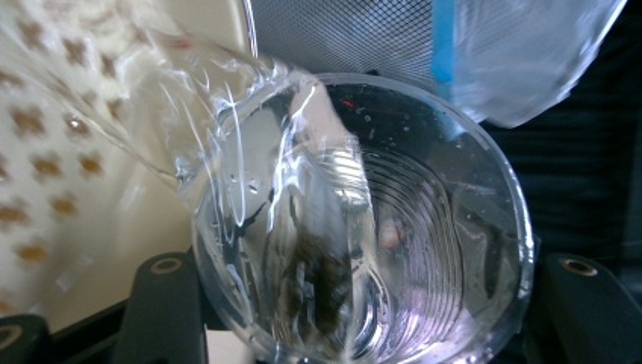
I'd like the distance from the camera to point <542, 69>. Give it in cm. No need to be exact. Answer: 19 centimetres
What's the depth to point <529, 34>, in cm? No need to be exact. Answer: 18 centimetres
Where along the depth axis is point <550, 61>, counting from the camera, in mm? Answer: 186 millimetres
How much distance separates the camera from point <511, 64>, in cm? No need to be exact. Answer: 20 centimetres
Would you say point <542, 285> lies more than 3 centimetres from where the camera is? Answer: yes
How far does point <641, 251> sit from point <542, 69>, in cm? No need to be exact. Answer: 30 centimetres
